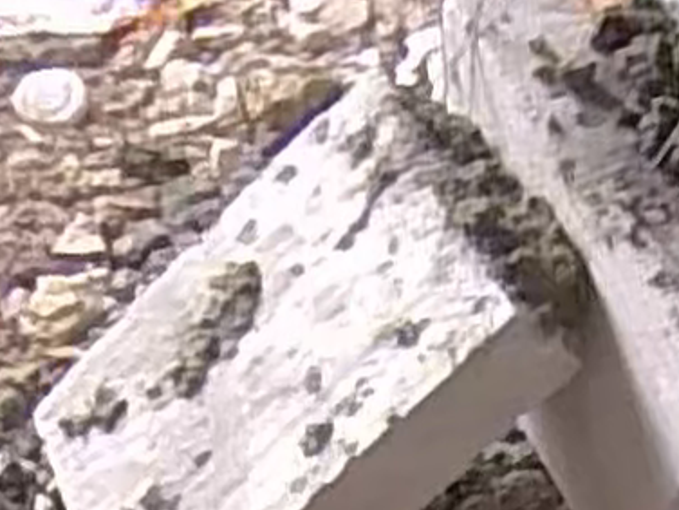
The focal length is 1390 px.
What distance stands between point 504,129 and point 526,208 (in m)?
0.05

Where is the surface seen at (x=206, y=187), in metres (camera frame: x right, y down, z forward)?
(-0.093, -0.047, 0.992)

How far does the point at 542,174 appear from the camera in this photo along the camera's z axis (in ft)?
2.32

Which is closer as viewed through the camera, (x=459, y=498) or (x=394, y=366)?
(x=394, y=366)

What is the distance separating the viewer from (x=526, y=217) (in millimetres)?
703

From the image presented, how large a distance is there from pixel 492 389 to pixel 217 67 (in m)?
0.49

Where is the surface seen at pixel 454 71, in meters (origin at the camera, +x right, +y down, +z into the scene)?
(0.064, -0.101, 0.782)

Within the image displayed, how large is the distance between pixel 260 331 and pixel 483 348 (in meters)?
0.14

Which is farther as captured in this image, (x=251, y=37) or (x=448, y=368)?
(x=251, y=37)

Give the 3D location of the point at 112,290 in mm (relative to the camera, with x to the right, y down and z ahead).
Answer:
(-152, 24, 940)

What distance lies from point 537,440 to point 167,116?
39.9 cm

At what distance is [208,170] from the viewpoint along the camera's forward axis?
1.01 m

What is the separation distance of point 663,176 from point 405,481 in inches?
7.84

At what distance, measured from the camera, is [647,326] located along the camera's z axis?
2.109 feet

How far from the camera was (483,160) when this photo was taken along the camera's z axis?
28.66 inches

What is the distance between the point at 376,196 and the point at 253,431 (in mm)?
139

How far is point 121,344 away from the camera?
2.658ft

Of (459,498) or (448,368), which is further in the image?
(459,498)

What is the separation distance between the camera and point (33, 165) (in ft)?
3.37

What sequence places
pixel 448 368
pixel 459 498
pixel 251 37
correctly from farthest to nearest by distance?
pixel 251 37 > pixel 459 498 > pixel 448 368

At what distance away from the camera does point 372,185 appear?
734 mm

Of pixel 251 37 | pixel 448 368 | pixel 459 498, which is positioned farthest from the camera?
pixel 251 37

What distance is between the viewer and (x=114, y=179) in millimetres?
1016
